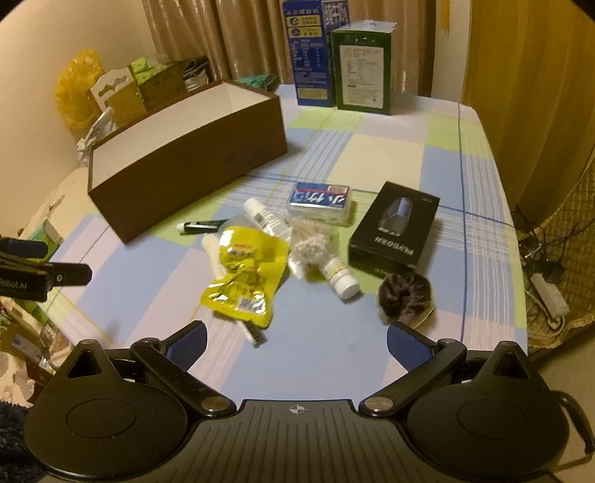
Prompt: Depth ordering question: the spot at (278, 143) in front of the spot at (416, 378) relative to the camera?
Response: no

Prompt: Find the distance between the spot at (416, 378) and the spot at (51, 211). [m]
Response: 1.830

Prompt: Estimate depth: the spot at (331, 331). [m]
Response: 0.285

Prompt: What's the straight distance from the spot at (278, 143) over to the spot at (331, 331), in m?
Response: 0.350

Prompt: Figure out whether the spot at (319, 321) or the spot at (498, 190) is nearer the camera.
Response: spot at (319, 321)

